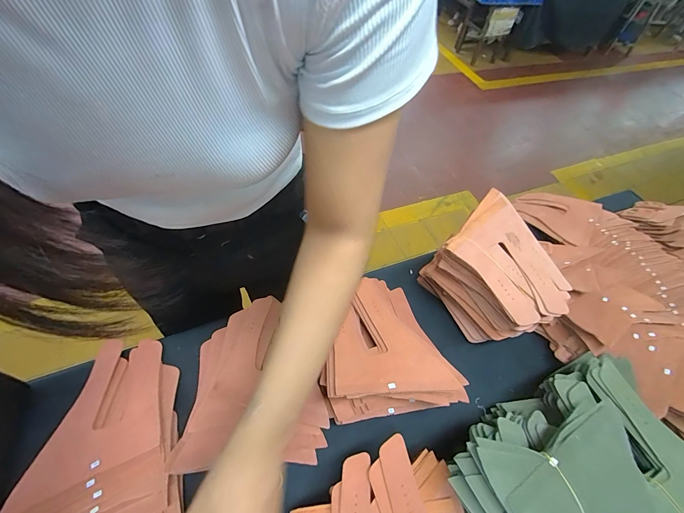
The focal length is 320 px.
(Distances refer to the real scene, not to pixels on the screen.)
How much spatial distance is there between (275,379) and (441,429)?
286mm

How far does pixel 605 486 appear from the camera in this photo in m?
0.279

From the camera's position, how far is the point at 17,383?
40.6 centimetres

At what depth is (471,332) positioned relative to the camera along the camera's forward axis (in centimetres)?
50.3

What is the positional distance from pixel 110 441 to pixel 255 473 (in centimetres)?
23.4

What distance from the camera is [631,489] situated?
27.6 cm

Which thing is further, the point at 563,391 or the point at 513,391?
the point at 513,391

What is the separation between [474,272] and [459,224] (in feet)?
4.549

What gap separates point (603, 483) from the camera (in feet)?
0.921

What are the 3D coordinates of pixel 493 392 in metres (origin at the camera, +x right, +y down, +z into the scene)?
(0.226, 0.203, 0.472)

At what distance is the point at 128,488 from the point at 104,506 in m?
0.024

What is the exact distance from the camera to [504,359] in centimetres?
50.9

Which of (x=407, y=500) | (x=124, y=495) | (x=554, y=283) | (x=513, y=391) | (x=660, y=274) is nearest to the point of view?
(x=407, y=500)

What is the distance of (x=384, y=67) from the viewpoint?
7.10 inches

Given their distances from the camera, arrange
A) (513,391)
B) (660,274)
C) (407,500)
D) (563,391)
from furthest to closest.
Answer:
(660,274) → (513,391) → (563,391) → (407,500)

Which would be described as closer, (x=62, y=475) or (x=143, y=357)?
(x=62, y=475)

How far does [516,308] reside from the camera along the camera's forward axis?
40.7cm

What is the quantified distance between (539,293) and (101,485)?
553 millimetres

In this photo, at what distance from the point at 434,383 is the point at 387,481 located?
0.118 m

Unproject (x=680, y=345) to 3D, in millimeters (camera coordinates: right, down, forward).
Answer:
(472, 124, 432)

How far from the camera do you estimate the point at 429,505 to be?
312 millimetres

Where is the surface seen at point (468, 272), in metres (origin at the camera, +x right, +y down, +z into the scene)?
(0.181, 0.023, 0.450)

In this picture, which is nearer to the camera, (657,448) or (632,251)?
(657,448)
